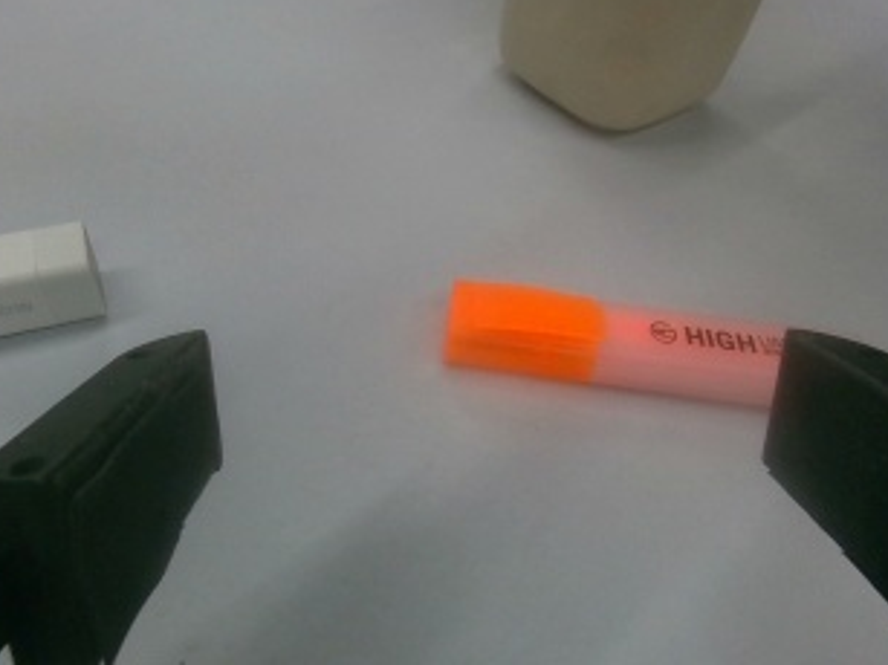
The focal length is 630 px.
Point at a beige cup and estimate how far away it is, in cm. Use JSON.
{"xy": [620, 36], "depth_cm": 22.0}
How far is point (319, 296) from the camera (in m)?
0.183
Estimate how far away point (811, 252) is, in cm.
22.0
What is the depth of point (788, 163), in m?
0.258
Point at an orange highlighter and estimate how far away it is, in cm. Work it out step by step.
Location: (530, 331)
Opposite edges: (608, 383), (619, 309)
Size in pixels = √((619 − 608)² + (383 − 309)²) = 75 px
Real size ≈ 2.0 cm
Depth = focal length × real size ÷ size in pixels = 630 × 2.0 ÷ 75 = 16.8 cm
